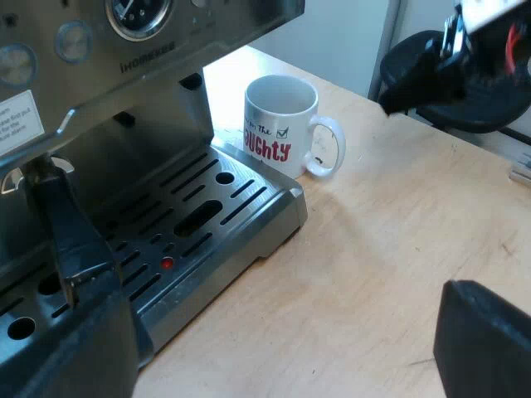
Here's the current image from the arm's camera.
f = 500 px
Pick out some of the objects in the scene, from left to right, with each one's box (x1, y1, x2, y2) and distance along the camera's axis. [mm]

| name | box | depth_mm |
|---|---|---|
| silver espresso machine | [0, 0, 307, 398] | 453 |
| white mug | [244, 75, 346, 178] | 514 |
| black stool | [380, 31, 531, 133] | 1155 |

